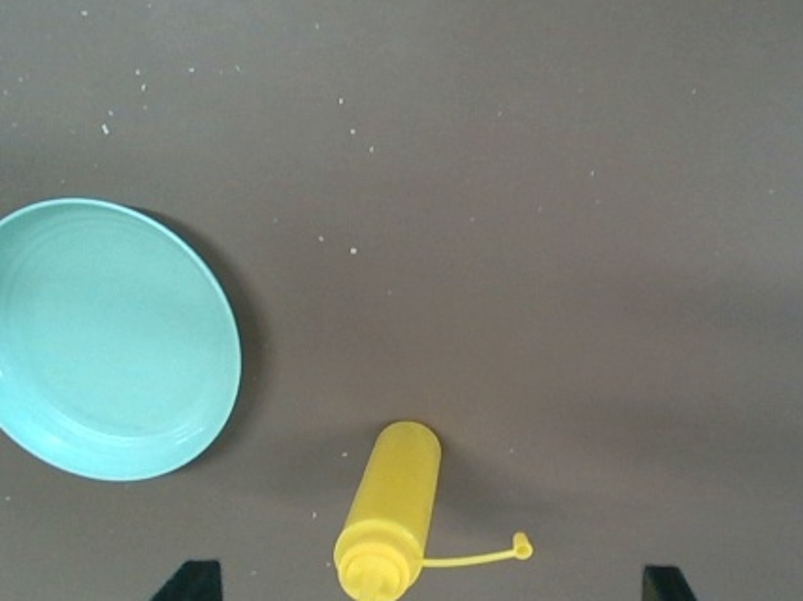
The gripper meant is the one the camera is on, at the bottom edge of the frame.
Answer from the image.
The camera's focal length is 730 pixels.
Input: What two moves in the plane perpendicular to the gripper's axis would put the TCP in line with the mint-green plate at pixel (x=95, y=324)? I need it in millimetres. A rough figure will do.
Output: left by 260mm and up by 15mm
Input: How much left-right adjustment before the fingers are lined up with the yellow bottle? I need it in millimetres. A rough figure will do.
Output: left by 43mm
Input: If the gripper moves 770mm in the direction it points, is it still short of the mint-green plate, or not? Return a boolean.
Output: false
